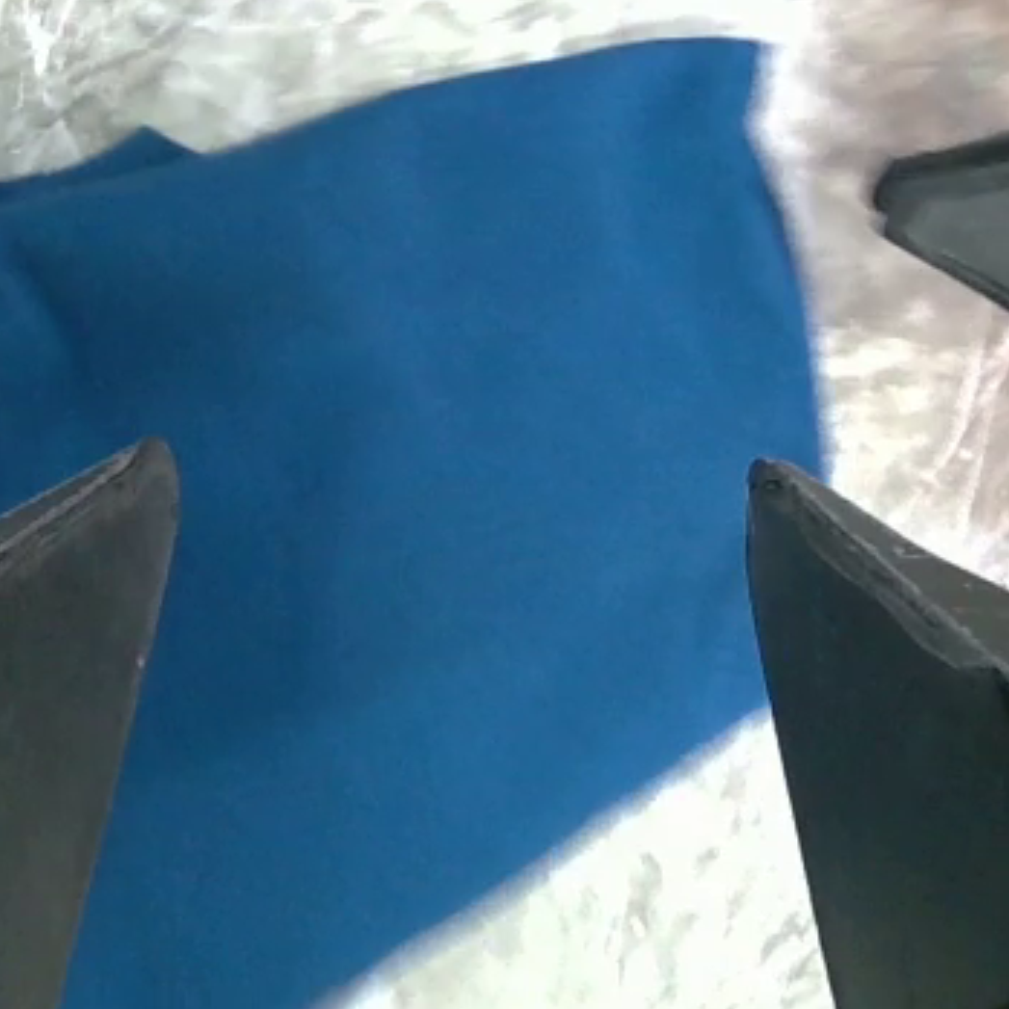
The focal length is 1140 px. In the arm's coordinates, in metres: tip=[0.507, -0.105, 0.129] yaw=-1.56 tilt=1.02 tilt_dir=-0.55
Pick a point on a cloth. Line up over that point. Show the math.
Cloth: at (464, 345)
Going straight down, the gripper lands at: (150, 401)
Offset right in the picture ≈ 0.078 m
Offset up in the picture ≈ 0.008 m
Picture right, in the arm's axes = (cos(yaw), sin(yaw)) = (cos(-1.56), sin(-1.56)) = (0.011, -1.000)
Picture up, in the arm's axes = (-sin(yaw), cos(yaw)) = (1.000, 0.011)
Move = offset right × picture right + offset up × picture up = 0.078 × (0.011, -1.000) + 0.008 × (1.000, 0.011) = (0.009, -0.078) m
Goal = tip + move = (0.507, -0.105) + (0.009, -0.078) = (0.516, -0.183) m
Length of the move = √(0.009² + (-0.078)²) = 0.079 m
Already lined up (within 0.02 m)? 0.079 ≥ 0.02, so no
